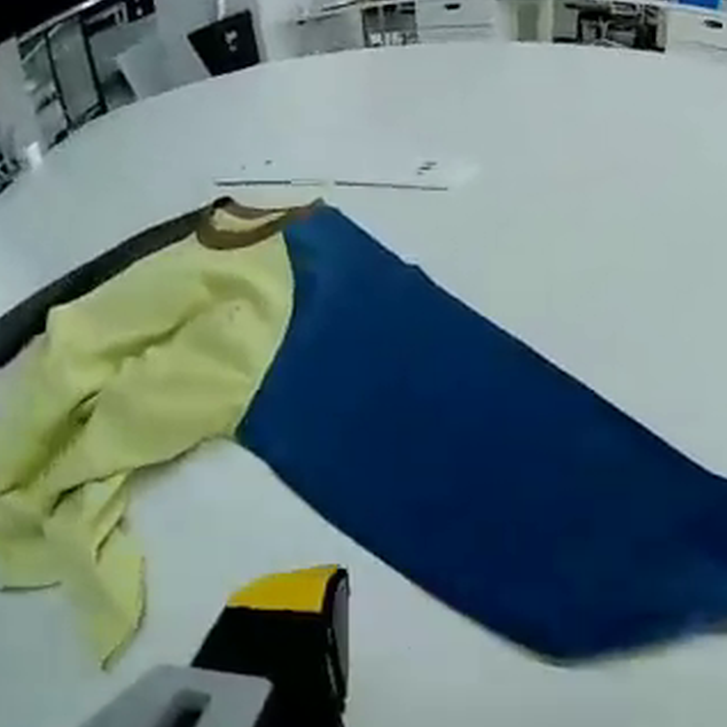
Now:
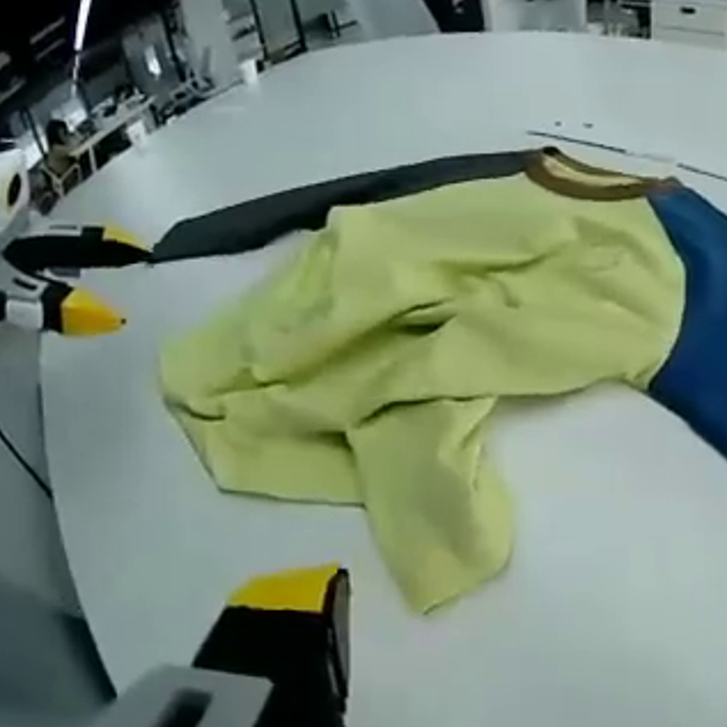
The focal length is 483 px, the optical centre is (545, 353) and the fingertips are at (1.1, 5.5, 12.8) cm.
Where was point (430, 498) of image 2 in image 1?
[83, 571]
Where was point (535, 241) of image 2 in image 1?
[177, 308]
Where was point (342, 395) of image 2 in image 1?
[39, 492]
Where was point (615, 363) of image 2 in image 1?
[206, 421]
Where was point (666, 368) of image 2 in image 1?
[248, 415]
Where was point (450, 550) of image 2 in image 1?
[106, 611]
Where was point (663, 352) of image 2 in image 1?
[247, 399]
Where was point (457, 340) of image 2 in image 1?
[98, 425]
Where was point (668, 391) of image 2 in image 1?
[253, 438]
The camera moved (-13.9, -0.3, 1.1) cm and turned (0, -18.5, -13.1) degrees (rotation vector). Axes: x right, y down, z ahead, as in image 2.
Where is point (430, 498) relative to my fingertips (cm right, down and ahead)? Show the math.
Match in image 1: (83, 571)
Lens distortion: too large to triangulate
Estimated depth ≈ 19.5 cm
Right of the camera ≈ -4.9 cm
Down from the camera ≈ 6.2 cm
Offset = (right, down, depth) − fingertips = (-4.9, 6.2, 19.5) − (1.1, 5.5, 12.8) = (-6.0, 0.7, 6.7) cm
Between the fingers? no
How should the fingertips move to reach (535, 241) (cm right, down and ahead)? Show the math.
Match in image 1: (177, 308)
Lens distortion: too large to triangulate
Estimated depth ≈ 31.9 cm
Right of the camera = (x − centre x) × depth ÷ focal length = (535 − 545) × 31.9 ÷ 483 = -0.7 cm
Down from the camera = (y − centre y) × depth ÷ focal length = (241 − 353) × 31.9 ÷ 483 = -7.4 cm
Offset = (right, down, depth) − fingertips = (-0.7, -7.4, 31.9) − (1.1, 5.5, 12.8) = (-1.8, -12.9, 19.1) cm
Between the fingers? no
